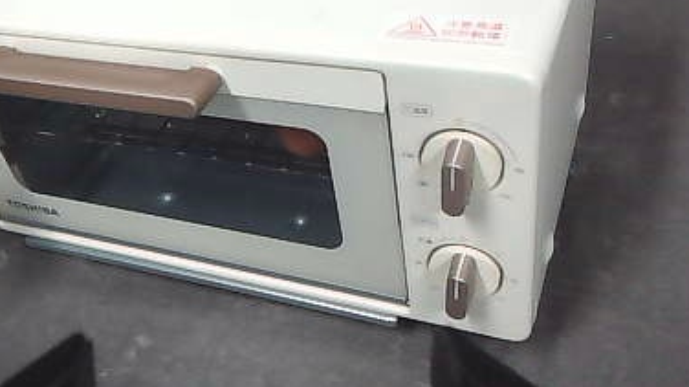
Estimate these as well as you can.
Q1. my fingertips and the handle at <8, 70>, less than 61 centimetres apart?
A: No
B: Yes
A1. B

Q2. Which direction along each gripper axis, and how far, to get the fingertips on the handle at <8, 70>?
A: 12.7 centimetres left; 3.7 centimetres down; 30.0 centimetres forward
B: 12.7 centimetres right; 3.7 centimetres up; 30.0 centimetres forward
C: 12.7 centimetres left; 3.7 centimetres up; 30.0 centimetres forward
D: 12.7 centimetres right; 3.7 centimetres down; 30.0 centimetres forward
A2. A

